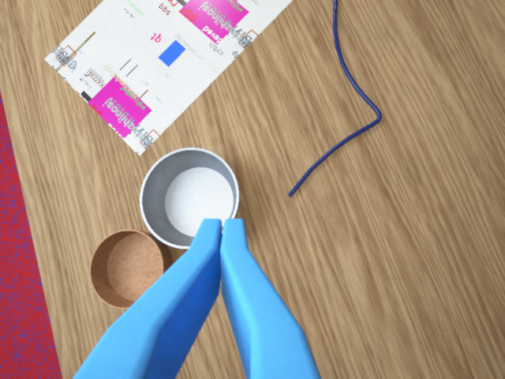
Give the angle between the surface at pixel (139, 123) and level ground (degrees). 0
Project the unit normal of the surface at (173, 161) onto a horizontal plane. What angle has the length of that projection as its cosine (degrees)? 11
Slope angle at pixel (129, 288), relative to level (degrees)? 0
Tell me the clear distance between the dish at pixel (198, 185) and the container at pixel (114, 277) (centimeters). 0.6
